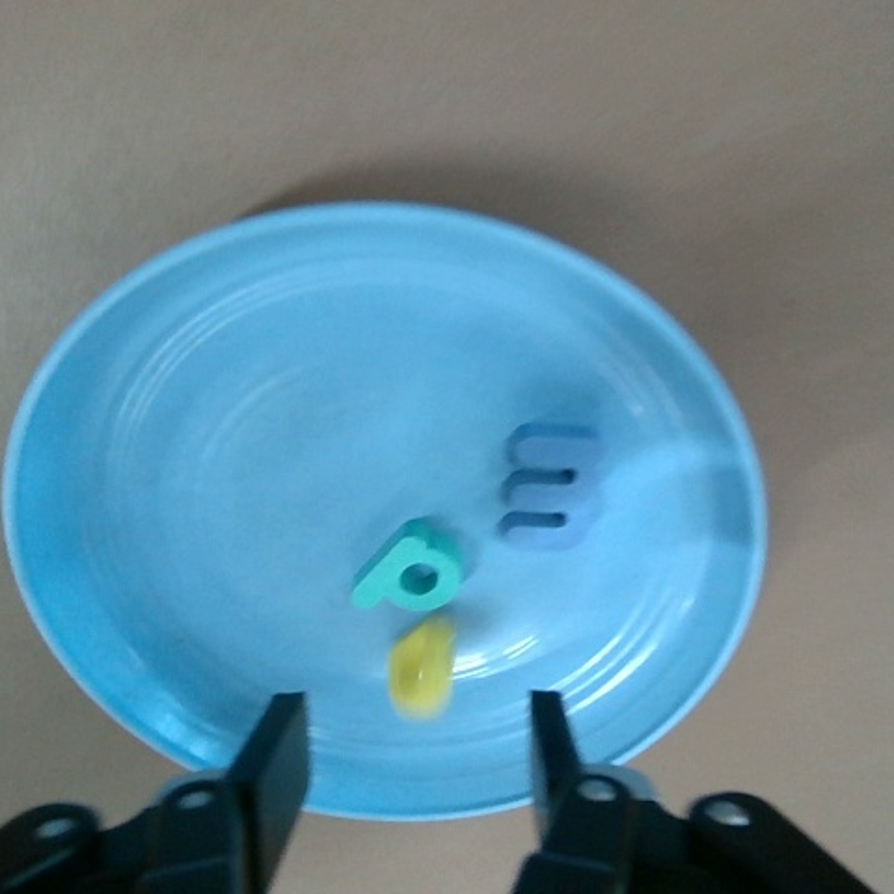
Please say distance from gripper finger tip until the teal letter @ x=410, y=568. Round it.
roughly 5 centimetres
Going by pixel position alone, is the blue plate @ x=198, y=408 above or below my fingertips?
above
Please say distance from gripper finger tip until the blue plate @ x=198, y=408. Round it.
roughly 10 centimetres
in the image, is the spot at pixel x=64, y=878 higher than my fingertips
no
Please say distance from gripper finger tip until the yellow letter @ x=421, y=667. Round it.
roughly 5 centimetres
